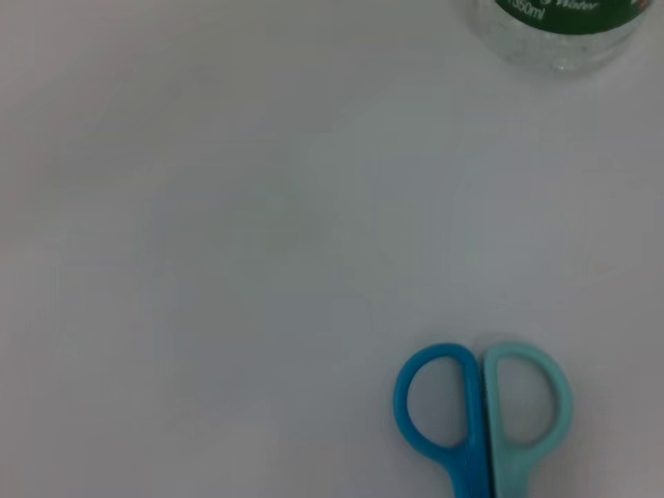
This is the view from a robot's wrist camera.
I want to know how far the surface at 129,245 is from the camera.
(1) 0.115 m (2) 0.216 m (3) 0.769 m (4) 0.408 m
2
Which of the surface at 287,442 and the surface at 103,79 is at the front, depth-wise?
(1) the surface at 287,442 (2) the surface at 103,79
1
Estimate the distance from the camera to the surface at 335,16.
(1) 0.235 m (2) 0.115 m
1
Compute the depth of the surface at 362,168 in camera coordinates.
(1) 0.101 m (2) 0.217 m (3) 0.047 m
2
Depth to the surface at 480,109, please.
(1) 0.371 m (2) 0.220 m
2
